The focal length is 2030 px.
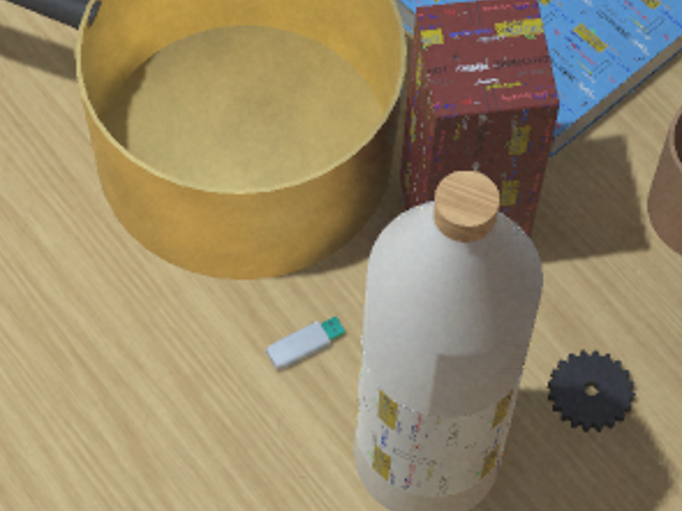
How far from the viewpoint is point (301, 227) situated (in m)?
1.236

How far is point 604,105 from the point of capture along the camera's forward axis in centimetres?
133.9

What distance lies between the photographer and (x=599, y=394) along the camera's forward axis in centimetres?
124.4

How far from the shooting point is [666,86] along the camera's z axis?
1.358 metres

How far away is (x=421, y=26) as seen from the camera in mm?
1147

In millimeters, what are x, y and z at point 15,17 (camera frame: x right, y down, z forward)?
(-221, -162, 1374)

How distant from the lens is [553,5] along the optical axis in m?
1.355

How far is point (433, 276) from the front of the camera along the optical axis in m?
0.983

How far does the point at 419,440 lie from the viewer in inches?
43.53

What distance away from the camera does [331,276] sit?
1.286m
